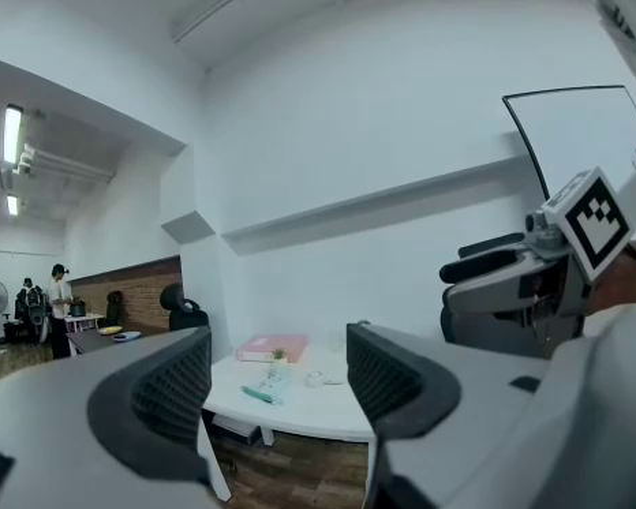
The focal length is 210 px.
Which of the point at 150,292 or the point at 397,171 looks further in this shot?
the point at 150,292

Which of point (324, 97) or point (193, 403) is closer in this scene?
point (193, 403)

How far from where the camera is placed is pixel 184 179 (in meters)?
1.110

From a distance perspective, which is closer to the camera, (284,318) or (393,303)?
(393,303)

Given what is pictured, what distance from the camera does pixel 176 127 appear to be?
40.38 inches

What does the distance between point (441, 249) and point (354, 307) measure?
552mm

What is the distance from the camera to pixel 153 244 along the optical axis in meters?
1.551

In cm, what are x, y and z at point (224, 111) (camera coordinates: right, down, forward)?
(-68.0, -108.7, 122.3)

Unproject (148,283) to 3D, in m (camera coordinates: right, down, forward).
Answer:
(-1.830, 0.373, 1.798)

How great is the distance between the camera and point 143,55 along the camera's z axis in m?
0.688

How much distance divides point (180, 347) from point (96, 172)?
357.8 centimetres

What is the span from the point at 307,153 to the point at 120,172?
2763 mm

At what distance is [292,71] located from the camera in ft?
3.483

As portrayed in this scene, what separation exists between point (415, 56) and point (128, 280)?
3.485 metres

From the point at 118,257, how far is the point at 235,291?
1.939 metres

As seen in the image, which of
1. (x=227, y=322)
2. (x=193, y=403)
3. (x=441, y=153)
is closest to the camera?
(x=193, y=403)

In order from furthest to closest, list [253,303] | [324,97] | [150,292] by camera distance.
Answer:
[150,292] > [253,303] > [324,97]

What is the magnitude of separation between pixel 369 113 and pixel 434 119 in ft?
1.114

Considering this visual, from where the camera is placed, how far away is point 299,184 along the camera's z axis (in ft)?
3.489

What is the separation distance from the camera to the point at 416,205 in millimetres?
1048

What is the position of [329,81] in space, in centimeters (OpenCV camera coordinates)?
(11.1, -103.4, 99.8)

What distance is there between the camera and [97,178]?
5.948ft

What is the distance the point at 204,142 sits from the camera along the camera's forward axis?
118.6cm
